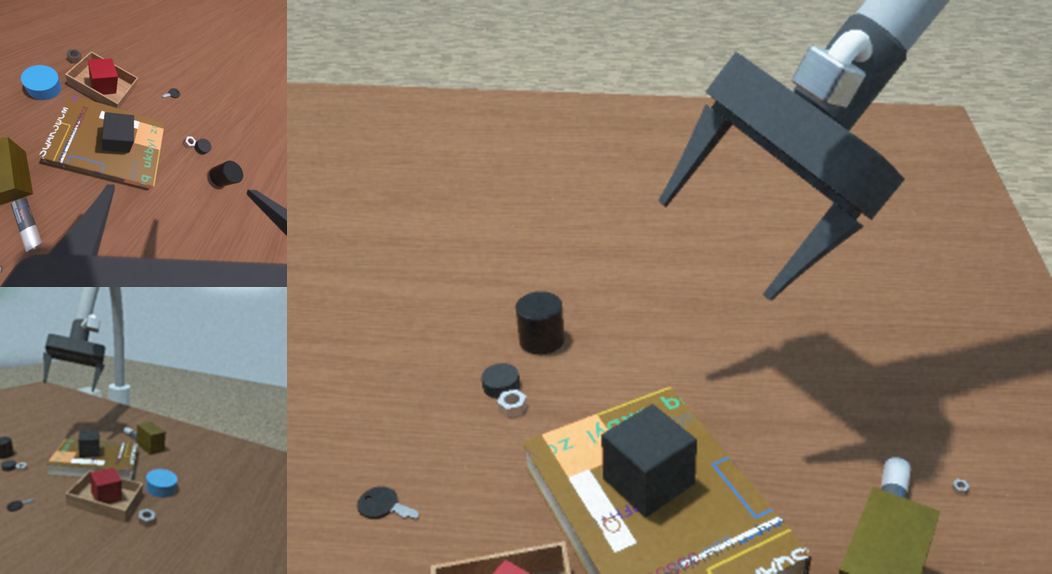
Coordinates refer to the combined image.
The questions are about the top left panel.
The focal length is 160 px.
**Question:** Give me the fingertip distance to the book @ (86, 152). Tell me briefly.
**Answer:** Straight-line range from the fingertips to the book @ (86, 152): 6.7 inches.

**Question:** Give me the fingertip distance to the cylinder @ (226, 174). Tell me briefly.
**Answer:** Straight-line range from the fingertips to the cylinder @ (226, 174): 7.1 inches.

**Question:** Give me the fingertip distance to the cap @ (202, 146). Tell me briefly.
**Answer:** Straight-line range from the fingertips to the cap @ (202, 146): 8.3 inches.

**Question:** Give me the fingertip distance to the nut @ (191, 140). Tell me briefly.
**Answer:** Straight-line range from the fingertips to the nut @ (191, 140): 8.4 inches.

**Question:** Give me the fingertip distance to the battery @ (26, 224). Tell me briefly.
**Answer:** Straight-line range from the fingertips to the battery @ (26, 224): 8.1 inches.

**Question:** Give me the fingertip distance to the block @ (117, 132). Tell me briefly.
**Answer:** Straight-line range from the fingertips to the block @ (117, 132): 5.0 inches.

